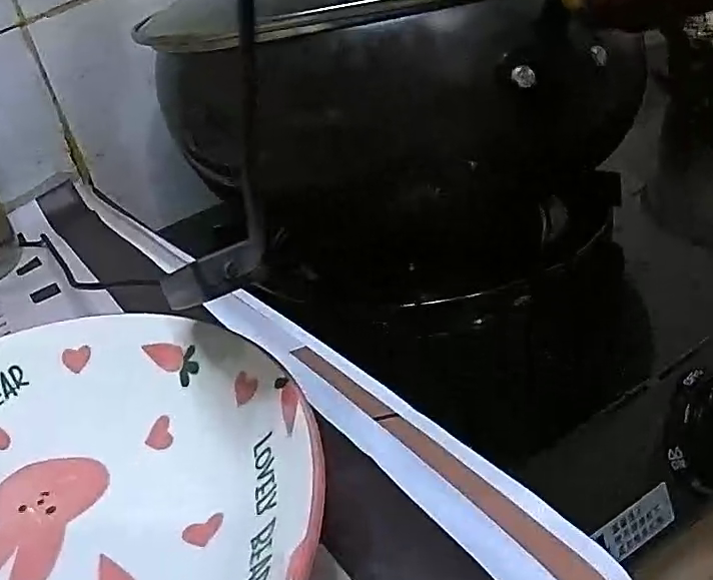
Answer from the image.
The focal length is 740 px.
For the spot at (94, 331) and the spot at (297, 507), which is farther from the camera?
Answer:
The spot at (94, 331) is farther.
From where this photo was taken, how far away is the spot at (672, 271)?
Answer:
It's 0.372 metres away.
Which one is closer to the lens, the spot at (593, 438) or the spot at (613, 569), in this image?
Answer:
The spot at (613, 569), it seems.
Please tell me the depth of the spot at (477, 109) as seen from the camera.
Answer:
It's 0.292 metres away.
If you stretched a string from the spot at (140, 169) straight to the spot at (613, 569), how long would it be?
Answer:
Roughly 0.436 metres.
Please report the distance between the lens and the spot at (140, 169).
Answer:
Its depth is about 0.510 metres.
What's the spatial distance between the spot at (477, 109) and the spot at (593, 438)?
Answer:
I get 0.135 metres.
